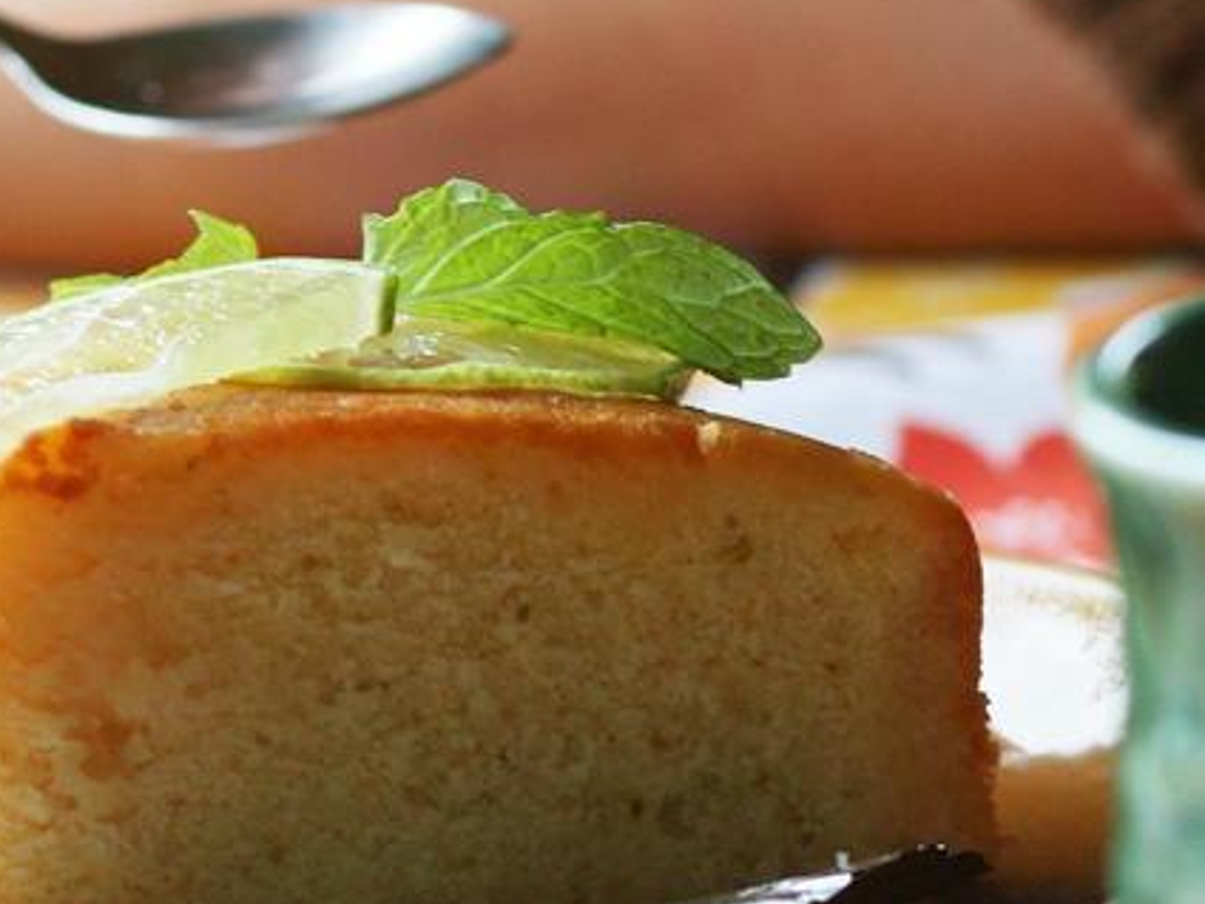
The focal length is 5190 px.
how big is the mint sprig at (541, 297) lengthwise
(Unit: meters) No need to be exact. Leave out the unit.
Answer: 0.06
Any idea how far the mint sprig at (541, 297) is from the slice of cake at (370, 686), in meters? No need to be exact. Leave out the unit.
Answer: 0.04
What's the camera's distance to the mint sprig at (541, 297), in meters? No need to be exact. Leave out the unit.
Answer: 0.40
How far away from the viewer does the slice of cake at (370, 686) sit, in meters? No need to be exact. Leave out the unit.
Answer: 0.38
